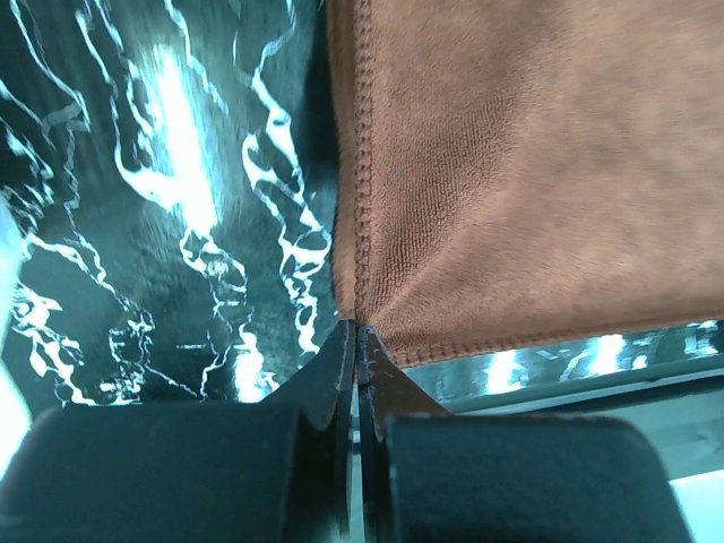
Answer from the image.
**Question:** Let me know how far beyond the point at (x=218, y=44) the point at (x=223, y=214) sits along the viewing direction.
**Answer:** 3.7 cm more distance.

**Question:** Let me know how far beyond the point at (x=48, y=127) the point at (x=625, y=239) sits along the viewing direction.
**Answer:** 6.5 cm more distance.

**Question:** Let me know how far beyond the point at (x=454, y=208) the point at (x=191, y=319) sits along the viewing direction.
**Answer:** 3.7 cm more distance.

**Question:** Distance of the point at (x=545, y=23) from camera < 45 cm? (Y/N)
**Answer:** Y

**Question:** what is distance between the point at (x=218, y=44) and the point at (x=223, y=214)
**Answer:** I'd say 7.4 cm.

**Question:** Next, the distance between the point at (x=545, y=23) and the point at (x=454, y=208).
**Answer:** Straight line: 8.7 cm.

